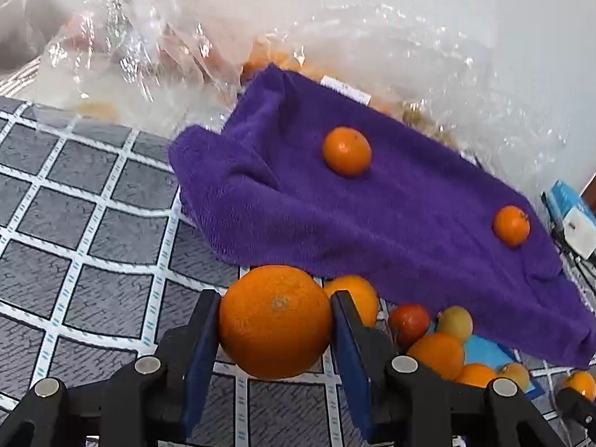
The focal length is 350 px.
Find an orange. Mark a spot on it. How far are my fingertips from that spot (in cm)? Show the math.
Where the fingertips would meet: pixel (274, 301), depth ≈ 13.1 cm
Orange: pixel (275, 319), depth ≈ 9.8 cm
Forward = object depth - fingertip depth = 9.8 - 13.1 = -3.3 cm
Right of the fingertips ≈ 0.0 cm
Down from the fingertips ≈ -0.3 cm
Straight-line distance = √(forward² + right² + down²) = √((-3.3)² + 0.0² + (-0.3)²) = 3.3 cm
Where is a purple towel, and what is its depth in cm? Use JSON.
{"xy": [409, 225], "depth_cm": 25.6}
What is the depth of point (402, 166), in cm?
33.1
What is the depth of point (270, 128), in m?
0.24
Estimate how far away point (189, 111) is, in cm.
25.2
